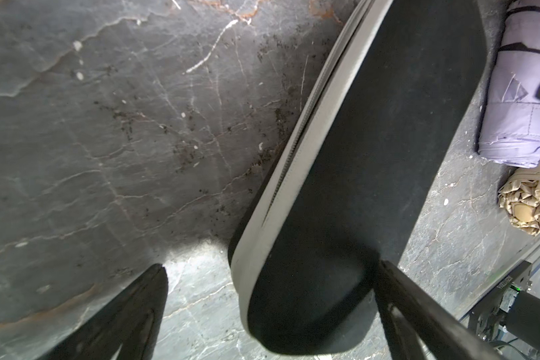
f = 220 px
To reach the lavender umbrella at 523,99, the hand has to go right.
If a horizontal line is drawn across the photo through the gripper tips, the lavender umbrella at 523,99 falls above it.
